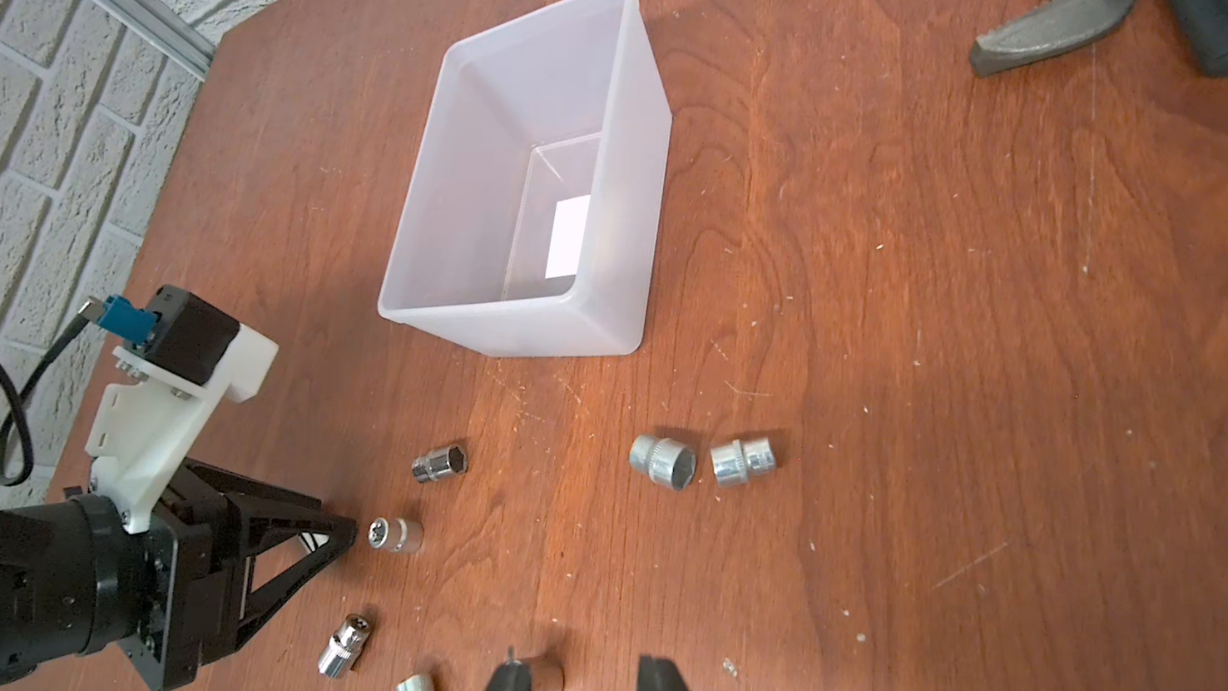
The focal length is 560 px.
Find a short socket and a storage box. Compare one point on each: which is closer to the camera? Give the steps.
Short socket: at (661, 457), depth ≈ 22.5 cm
Storage box: at (528, 225), depth ≈ 32.6 cm
Depths: 22.5 < 32.6
Closer: short socket
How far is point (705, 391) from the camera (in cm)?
24.3
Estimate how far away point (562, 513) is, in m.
0.260
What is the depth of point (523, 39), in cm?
28.0
